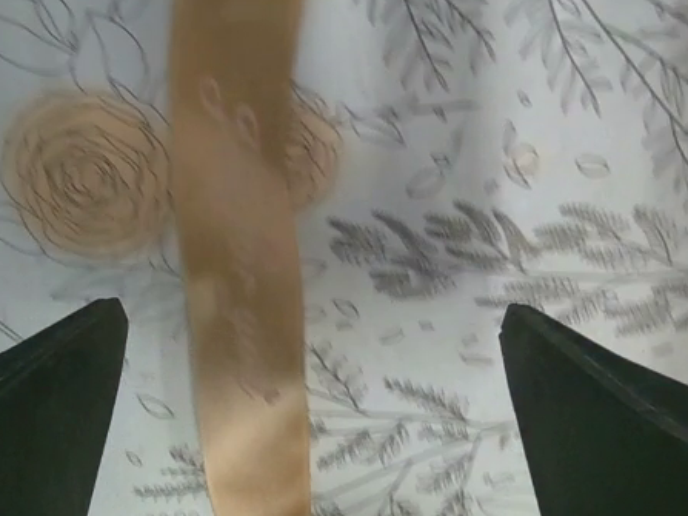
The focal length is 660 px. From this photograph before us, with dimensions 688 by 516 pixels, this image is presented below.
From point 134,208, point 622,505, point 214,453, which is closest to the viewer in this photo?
point 622,505

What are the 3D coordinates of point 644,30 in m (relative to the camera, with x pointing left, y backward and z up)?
(-0.064, -0.141, 0.049)

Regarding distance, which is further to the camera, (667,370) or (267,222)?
(667,370)

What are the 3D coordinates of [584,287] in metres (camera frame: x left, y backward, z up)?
(-0.060, -0.167, -0.007)

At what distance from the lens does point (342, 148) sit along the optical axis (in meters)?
0.145

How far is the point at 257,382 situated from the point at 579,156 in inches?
3.67

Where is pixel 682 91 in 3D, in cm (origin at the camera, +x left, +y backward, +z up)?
(-7.6, -14.8, 3.7)

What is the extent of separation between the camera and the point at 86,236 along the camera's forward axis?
0.147 meters

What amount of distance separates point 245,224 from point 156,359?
0.042m

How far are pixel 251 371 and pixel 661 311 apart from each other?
106mm

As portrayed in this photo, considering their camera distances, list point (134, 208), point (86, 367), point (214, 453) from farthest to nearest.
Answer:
point (214, 453)
point (134, 208)
point (86, 367)

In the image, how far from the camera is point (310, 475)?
0.181 metres

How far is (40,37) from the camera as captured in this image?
0.422 ft

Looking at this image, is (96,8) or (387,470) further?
(387,470)

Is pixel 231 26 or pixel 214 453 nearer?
pixel 231 26

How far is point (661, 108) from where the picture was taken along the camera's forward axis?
0.149m

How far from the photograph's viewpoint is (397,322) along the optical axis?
0.165 meters

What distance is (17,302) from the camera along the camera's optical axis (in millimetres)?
152

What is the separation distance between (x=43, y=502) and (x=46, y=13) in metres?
0.091

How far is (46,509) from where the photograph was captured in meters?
0.107

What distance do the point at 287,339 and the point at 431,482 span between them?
63 millimetres

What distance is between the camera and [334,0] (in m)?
0.132

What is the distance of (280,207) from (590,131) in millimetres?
72
